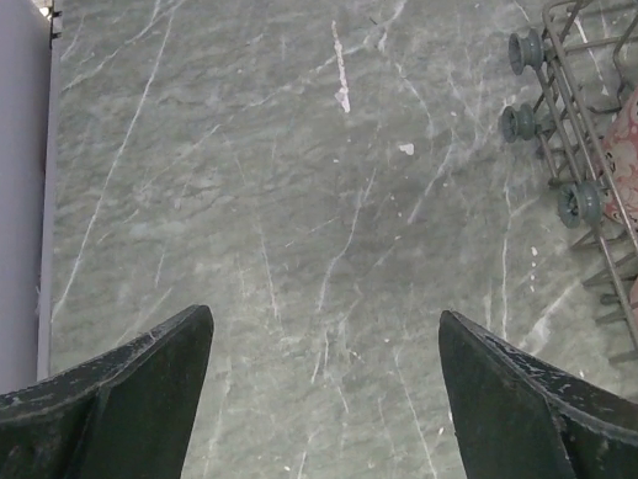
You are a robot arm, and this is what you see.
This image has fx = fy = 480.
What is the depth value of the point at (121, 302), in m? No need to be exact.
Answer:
About 0.40 m from the camera.
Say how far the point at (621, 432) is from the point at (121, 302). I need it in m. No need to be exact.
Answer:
Roughly 0.40 m in a straight line.
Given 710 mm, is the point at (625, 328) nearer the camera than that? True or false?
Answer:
true
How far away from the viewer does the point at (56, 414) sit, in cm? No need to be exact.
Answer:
7 cm from the camera.
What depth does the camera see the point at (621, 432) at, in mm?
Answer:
I'd estimate 68 mm.
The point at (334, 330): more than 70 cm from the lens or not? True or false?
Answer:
false
